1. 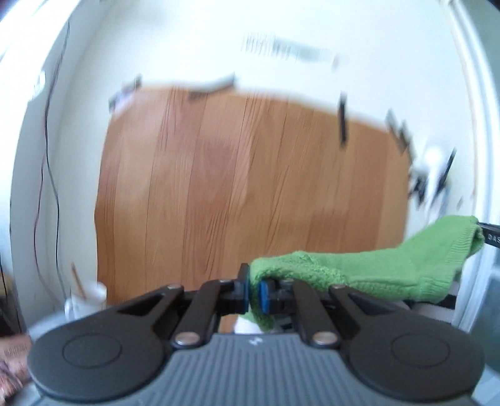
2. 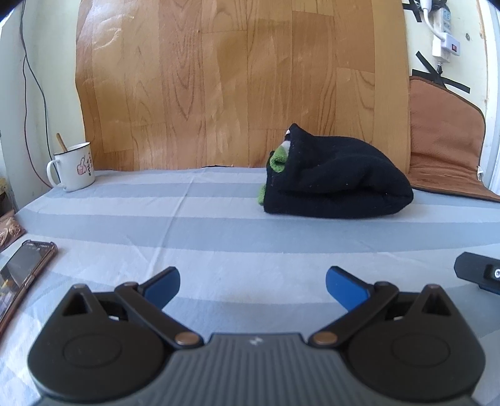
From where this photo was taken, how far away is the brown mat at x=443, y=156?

16.6 in or so.

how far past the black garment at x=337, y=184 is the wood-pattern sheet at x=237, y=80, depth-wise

6.3 in, approximately.

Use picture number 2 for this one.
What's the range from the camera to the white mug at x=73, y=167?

It's 13.5 in away.

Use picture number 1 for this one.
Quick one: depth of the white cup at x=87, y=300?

Somewhere near 16.5 in.

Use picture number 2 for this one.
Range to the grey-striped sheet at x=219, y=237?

The camera is 9.2 in from the grey-striped sheet at x=219, y=237.

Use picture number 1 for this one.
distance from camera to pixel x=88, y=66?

It's about 17.2 in away.

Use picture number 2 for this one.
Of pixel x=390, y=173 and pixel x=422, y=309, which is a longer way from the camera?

Pixel x=390, y=173 lies farther out.

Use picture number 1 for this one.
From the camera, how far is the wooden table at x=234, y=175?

It's 20.4 in away.

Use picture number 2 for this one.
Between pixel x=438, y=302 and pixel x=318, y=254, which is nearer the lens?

Pixel x=438, y=302, I think.

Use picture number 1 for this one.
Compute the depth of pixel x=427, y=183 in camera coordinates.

20.0 in, roughly.

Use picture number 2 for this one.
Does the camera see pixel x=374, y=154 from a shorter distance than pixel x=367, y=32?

yes

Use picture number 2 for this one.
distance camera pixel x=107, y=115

Depth: 16.4 in.

